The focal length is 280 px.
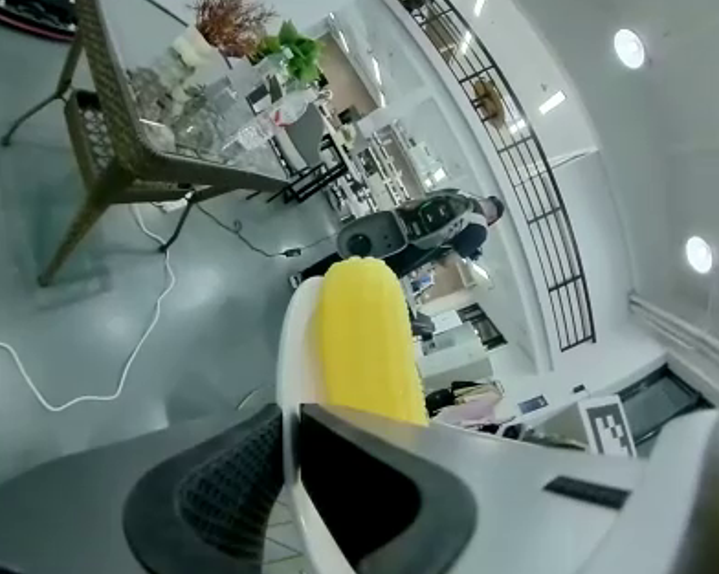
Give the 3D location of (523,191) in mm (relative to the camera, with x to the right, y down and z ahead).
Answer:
(3027, -1650, 4755)

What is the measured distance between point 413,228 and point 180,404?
4.843 ft

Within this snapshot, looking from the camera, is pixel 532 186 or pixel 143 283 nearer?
pixel 143 283

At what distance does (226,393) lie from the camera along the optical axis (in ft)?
3.502

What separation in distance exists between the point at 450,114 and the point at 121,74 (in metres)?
5.249

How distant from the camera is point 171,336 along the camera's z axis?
0.889m

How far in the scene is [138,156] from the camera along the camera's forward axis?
30.2 cm

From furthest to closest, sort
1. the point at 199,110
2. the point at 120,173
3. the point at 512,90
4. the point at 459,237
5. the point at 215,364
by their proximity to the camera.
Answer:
the point at 512,90 > the point at 459,237 > the point at 215,364 > the point at 199,110 > the point at 120,173

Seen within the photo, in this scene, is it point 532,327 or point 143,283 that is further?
point 532,327

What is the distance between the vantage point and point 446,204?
61.94 inches

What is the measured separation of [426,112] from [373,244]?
405.8 cm

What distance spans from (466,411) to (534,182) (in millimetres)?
4151

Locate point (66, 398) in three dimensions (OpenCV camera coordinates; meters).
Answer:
(-0.756, 0.328, 0.455)

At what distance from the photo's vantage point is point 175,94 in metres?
0.418

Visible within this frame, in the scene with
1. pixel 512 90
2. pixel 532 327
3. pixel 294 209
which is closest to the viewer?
pixel 294 209

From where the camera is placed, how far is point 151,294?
33.88 inches

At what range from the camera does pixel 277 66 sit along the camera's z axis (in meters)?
0.660

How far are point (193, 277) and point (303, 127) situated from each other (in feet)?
4.228

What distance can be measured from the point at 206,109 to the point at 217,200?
1.096m

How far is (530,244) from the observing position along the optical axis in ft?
15.839

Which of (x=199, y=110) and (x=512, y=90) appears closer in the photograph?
(x=199, y=110)

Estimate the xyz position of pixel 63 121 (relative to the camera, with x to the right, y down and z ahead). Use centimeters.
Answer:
(-111.9, -66.4, 57.7)

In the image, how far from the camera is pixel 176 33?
0.495m
